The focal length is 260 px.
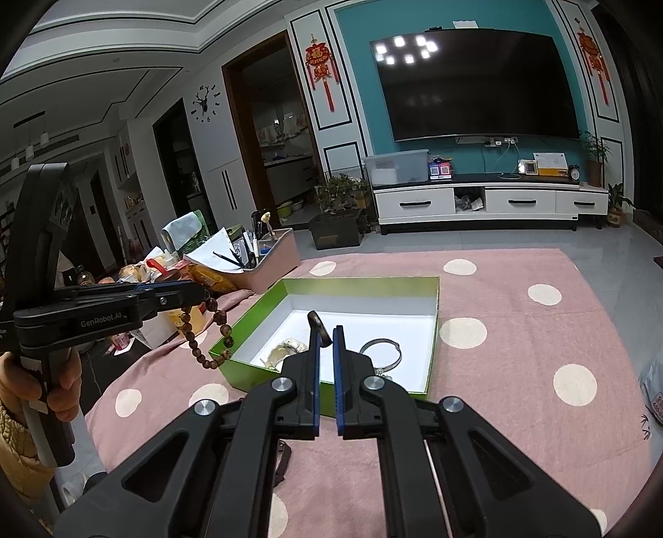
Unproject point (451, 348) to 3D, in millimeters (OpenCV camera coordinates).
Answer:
(168, 109, 308)

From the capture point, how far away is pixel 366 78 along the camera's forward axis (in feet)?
5.432

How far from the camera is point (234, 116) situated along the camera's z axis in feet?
7.451

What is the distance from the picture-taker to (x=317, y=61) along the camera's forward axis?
1689 mm

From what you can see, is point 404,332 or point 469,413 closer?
point 469,413

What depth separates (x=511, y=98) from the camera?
4.006 feet

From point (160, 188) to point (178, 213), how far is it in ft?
1.688

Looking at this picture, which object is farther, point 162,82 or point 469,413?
point 162,82

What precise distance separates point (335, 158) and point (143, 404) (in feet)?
7.280

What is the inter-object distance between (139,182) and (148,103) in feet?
3.847

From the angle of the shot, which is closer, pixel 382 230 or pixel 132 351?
pixel 132 351

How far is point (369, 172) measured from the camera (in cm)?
177.5

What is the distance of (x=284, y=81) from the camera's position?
3.283 meters

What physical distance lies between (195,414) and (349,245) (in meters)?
1.900

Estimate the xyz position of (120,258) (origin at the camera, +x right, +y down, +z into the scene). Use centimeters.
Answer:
(-393.5, -19.8, 364.3)

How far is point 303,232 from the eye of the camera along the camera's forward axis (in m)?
2.594

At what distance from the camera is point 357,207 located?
80.18 inches
